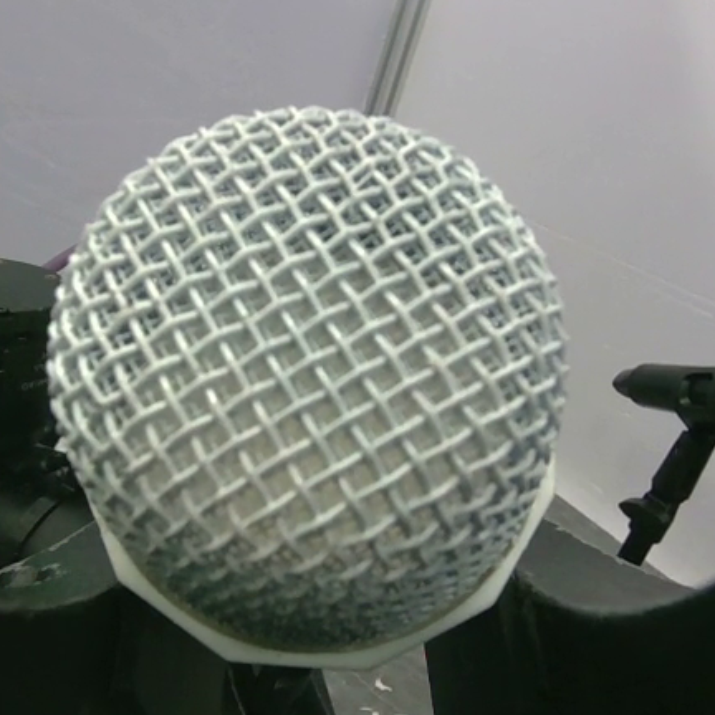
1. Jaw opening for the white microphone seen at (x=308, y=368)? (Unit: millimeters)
about 51 millimeters
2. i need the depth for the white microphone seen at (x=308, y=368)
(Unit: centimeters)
about 6.7 centimeters
